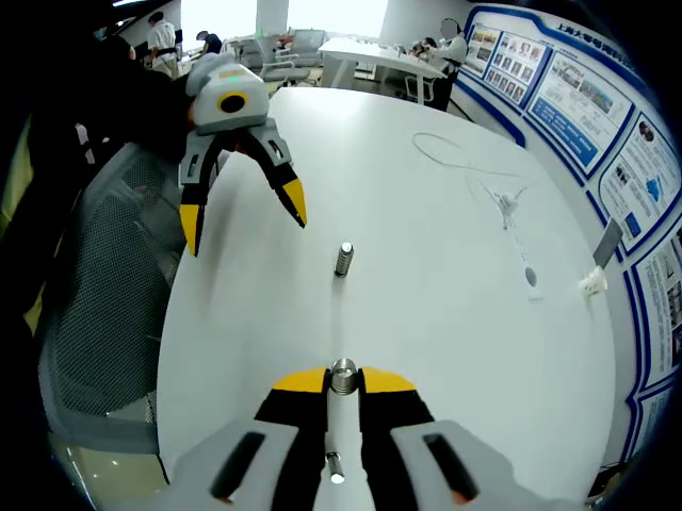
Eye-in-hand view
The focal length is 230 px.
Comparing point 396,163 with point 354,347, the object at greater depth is point 396,163.
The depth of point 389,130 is 48.5 centimetres.
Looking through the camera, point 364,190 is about 35.8 centimetres away.
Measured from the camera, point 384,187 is 36.8 centimetres away.
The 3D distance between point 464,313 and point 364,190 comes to 24.7 centimetres.
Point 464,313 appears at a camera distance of 27.5 centimetres.
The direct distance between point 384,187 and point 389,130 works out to 23.8 centimetres.
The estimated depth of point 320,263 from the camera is 28.3 centimetres.
